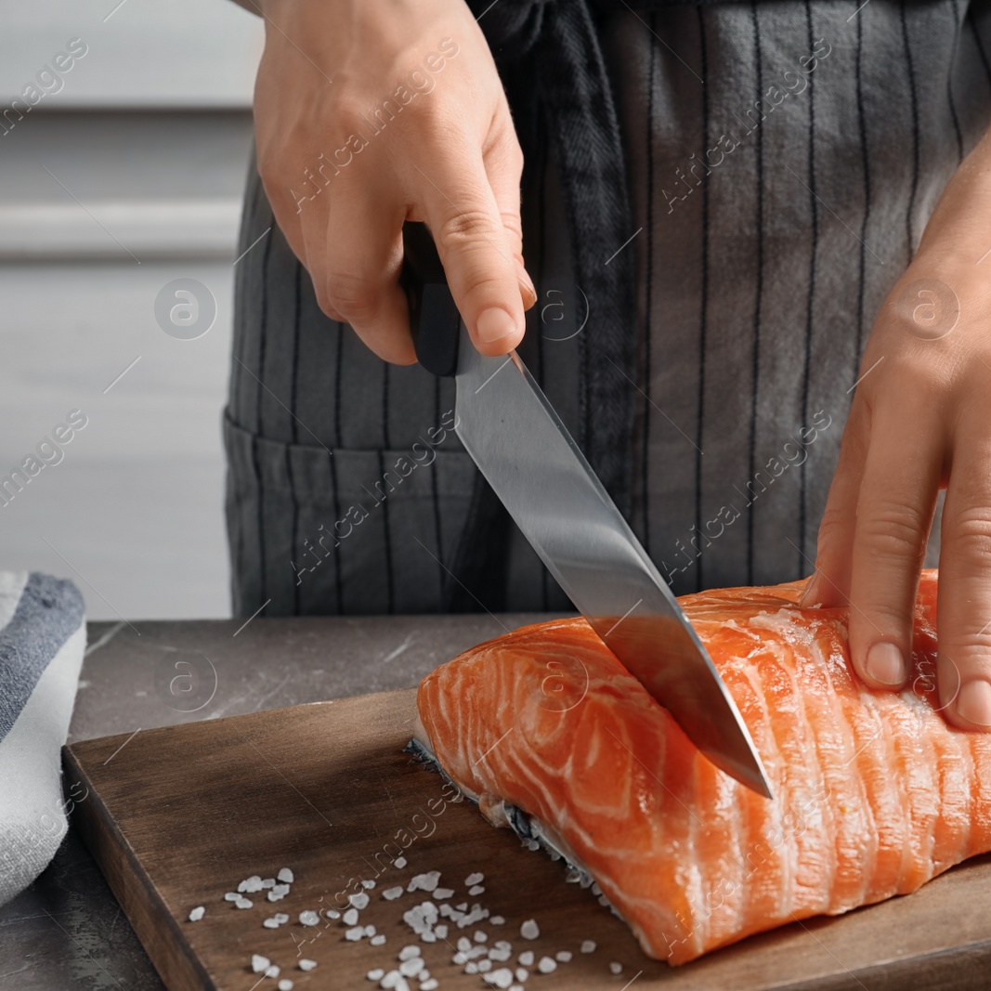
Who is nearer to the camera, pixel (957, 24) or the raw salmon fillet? the raw salmon fillet
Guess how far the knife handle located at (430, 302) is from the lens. 24.9 inches
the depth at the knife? 24.2 inches
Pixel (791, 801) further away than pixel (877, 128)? no
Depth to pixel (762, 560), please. 34.3 inches
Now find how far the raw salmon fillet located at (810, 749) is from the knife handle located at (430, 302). 7.7 inches
